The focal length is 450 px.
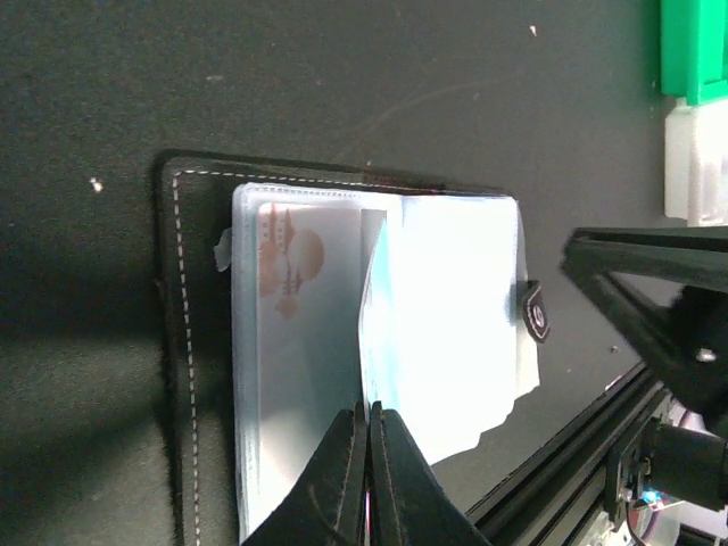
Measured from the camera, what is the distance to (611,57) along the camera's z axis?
0.977ft

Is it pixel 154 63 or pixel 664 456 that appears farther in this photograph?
pixel 664 456

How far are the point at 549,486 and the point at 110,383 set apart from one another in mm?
279

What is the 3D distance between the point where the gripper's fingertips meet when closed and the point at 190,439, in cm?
4.2

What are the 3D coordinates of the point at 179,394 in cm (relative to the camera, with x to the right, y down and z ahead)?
(-4.2, 2.7, 10.1)

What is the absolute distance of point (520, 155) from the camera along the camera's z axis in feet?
0.700

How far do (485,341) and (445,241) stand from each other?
0.048 m

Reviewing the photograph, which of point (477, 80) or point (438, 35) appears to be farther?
point (477, 80)

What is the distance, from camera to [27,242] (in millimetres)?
79

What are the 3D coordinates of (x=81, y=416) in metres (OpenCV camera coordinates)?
(-0.056, 0.028, 0.088)

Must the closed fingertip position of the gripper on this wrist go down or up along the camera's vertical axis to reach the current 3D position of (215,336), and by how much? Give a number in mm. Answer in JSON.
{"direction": "up", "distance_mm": 19}

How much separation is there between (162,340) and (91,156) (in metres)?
0.040

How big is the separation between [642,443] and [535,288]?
30.4cm

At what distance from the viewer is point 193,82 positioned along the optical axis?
99mm

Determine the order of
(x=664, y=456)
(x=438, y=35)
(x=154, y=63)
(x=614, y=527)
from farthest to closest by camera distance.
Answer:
1. (x=664, y=456)
2. (x=614, y=527)
3. (x=438, y=35)
4. (x=154, y=63)

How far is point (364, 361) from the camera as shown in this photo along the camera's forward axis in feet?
0.394

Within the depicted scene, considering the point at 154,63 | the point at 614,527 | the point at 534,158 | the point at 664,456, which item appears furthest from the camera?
the point at 664,456

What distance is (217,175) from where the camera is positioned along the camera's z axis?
105 millimetres

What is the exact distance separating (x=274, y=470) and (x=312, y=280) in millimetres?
47

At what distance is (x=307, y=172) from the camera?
4.85 inches

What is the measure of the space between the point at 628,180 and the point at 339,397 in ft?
1.081

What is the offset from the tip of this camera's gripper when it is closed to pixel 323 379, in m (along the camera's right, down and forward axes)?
(-0.011, -0.006, 0.022)

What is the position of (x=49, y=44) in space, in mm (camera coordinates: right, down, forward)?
(-57, -42, 80)

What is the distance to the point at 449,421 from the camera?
0.542 ft

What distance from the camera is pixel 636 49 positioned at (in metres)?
0.339

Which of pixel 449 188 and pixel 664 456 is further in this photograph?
pixel 664 456

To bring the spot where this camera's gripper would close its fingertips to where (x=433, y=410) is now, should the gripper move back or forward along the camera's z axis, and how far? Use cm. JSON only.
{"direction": "forward", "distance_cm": 6.2}
